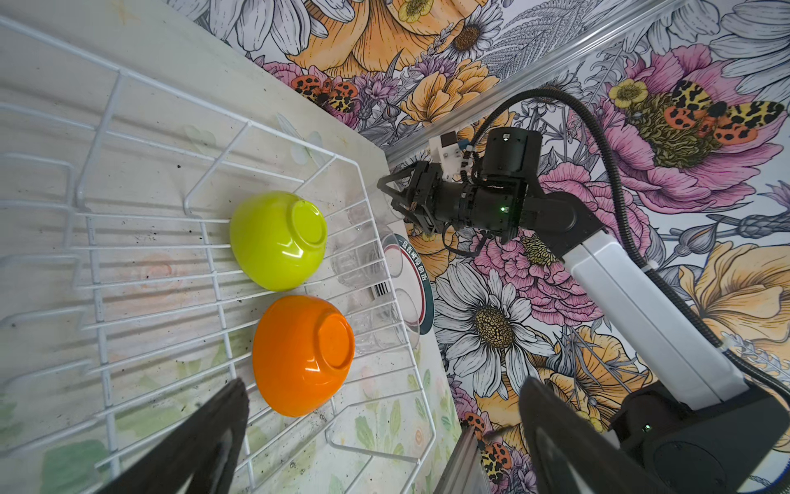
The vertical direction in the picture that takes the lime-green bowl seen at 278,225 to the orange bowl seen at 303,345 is down.
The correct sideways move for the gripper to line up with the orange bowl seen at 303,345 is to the left.
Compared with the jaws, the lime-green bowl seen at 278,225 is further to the left in the image.
